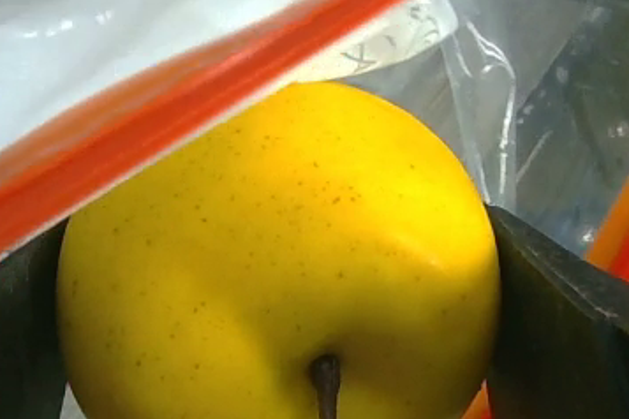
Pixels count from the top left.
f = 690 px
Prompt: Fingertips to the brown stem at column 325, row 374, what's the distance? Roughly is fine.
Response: Approximately 0.05 metres.

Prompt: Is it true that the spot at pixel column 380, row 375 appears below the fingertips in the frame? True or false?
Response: True.

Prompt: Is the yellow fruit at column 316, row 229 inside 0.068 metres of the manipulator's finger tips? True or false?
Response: True.

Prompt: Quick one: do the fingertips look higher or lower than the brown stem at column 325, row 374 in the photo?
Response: Higher.

